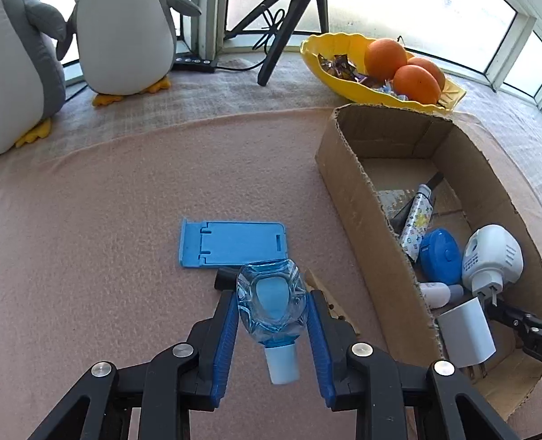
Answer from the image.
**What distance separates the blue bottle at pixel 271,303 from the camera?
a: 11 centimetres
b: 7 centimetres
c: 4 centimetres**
a: 11 centimetres

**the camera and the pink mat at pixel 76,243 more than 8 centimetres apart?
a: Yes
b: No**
a: Yes

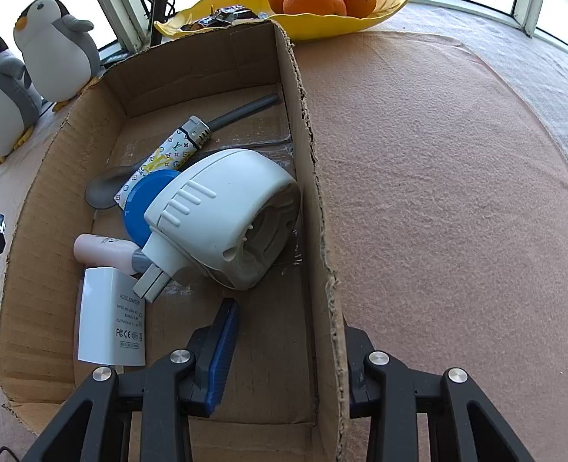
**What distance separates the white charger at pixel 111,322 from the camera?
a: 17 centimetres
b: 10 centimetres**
b: 10 centimetres

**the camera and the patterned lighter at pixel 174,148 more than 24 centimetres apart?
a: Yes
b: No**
b: No

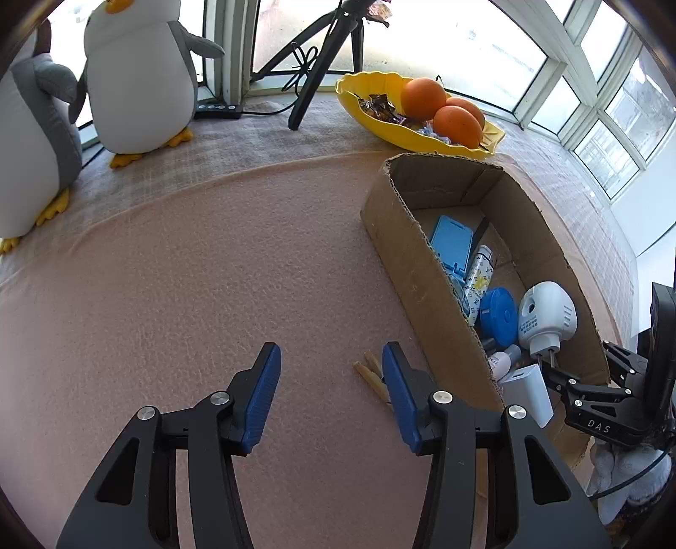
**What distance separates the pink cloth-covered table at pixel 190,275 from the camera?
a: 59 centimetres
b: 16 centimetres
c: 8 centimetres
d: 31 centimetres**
b: 16 centimetres

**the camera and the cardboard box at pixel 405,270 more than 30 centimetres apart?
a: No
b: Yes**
a: No

